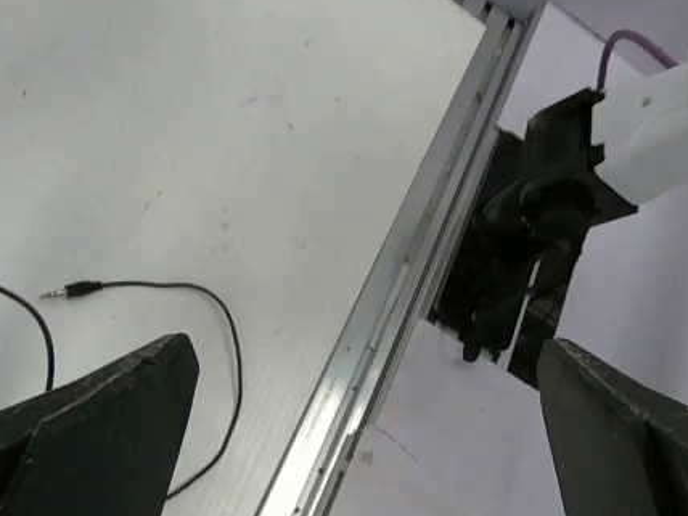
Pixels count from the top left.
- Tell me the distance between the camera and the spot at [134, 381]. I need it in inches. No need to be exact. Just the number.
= 5
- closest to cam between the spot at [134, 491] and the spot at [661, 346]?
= spot at [134, 491]
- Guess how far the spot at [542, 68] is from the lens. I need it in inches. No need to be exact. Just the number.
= 25
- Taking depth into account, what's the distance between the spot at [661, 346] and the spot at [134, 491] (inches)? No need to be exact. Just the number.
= 22
